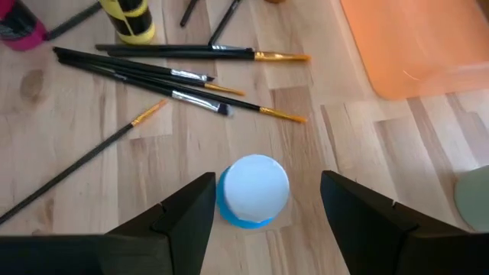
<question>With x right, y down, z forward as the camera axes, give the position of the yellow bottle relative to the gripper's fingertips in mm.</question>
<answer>(-105, -116, 81)</answer>
